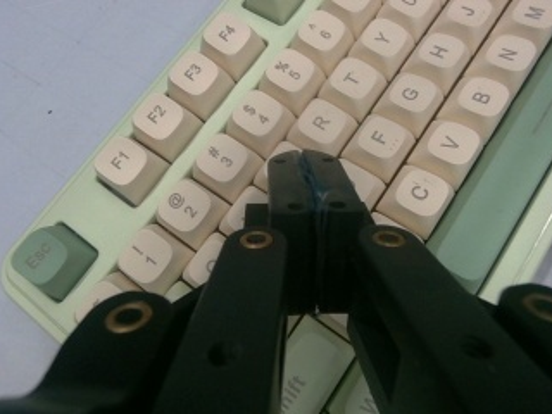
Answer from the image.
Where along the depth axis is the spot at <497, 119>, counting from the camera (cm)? About 11.5 centimetres.
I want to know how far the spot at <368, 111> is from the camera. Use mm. About 124 millimetres.
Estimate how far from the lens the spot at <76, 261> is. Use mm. About 117 millimetres.
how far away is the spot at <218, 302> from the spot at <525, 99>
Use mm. About 115 millimetres.
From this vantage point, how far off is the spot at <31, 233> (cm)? About 11.5 centimetres.
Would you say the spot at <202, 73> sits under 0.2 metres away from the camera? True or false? True.
